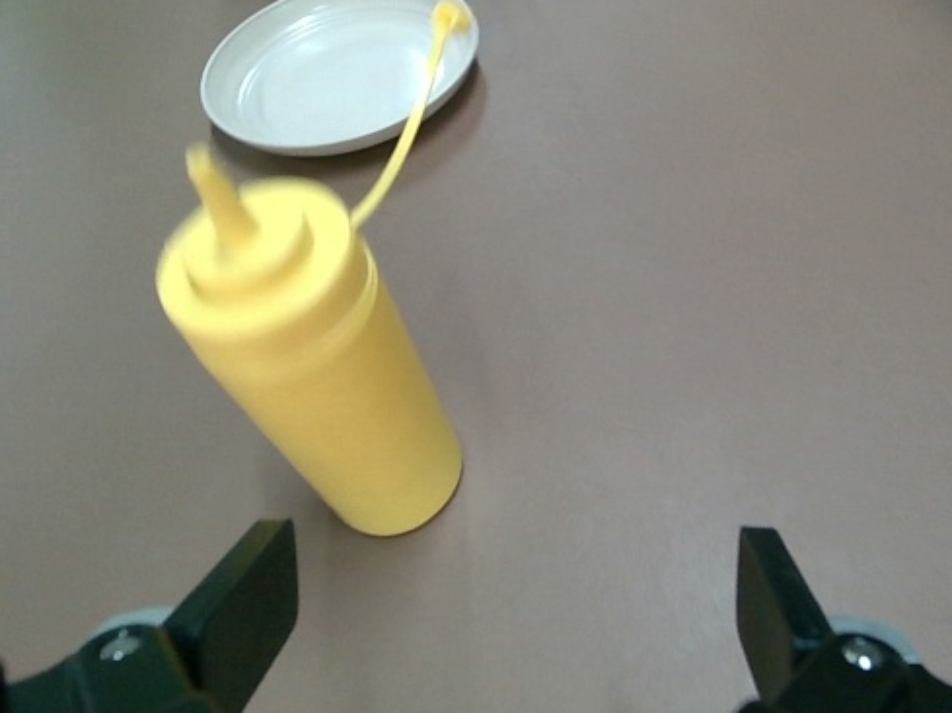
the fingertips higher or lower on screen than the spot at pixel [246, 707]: Higher.
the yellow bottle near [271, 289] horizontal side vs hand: Left.
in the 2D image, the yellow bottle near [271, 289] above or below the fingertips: Above.
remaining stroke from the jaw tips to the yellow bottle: 6.0 centimetres.
